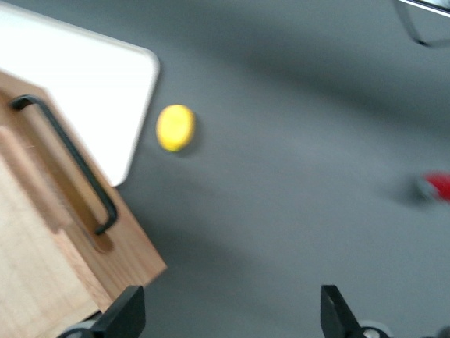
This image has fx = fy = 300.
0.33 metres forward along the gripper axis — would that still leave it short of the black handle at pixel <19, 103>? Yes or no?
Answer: no
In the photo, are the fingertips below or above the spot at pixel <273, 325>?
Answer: above
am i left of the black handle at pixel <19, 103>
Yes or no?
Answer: no
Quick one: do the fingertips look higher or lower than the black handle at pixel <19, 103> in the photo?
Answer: lower
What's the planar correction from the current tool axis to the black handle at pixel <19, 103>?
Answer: left 0.231 metres, up 0.120 metres
